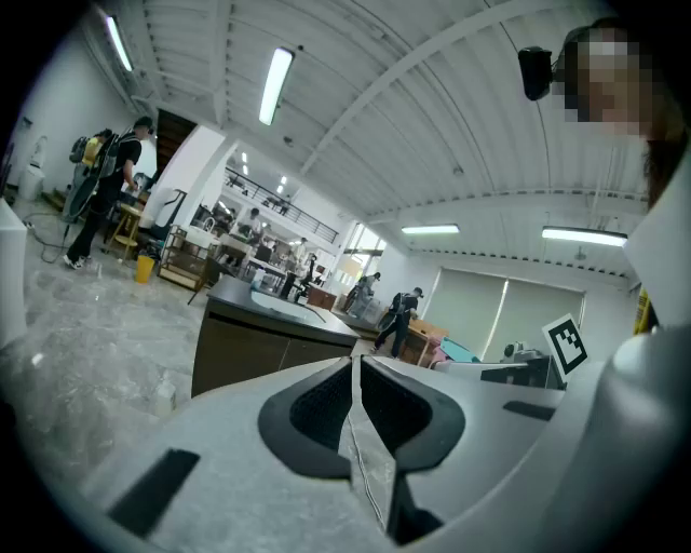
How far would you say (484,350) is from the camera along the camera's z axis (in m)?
2.846

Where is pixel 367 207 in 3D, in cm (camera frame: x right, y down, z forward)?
(42.4, -163.0, 371.0)

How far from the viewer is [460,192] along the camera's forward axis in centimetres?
200.2

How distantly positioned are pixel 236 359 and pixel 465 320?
439.5cm

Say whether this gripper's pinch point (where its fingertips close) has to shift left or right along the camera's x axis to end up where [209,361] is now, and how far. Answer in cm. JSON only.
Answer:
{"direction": "left", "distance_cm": 61.2}

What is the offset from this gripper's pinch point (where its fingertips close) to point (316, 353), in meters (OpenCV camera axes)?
(-0.183, 0.360, 0.702)

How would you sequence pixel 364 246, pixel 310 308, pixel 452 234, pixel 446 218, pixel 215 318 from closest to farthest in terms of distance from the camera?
pixel 215 318 → pixel 310 308 → pixel 446 218 → pixel 452 234 → pixel 364 246

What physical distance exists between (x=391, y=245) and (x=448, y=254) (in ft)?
5.309

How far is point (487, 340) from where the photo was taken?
286.5 cm

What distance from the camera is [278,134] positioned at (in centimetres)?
219.6

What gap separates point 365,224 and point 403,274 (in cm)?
207.1

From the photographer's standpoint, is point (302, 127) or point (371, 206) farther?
point (371, 206)

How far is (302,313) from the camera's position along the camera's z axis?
1.079 m

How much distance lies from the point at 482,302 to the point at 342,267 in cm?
415.1

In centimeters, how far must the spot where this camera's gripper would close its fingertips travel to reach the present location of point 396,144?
245.9

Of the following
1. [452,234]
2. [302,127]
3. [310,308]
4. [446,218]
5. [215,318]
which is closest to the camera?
[215,318]

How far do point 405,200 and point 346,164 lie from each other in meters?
1.270

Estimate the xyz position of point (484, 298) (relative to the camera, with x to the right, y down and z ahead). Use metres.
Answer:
(3.181, 0.533, 3.214)

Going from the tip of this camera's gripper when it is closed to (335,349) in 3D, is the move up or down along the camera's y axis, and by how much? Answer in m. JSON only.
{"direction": "down", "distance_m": 0.356}

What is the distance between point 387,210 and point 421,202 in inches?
36.12

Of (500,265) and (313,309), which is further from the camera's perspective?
(500,265)

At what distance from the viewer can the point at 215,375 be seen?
546 millimetres

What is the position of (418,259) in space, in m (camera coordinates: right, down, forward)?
(2.104, -0.505, 4.786)

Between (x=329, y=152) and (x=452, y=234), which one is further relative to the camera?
(x=452, y=234)

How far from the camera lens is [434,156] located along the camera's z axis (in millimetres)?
1641

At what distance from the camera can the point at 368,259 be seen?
17.950 feet

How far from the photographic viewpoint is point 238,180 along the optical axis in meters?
5.096
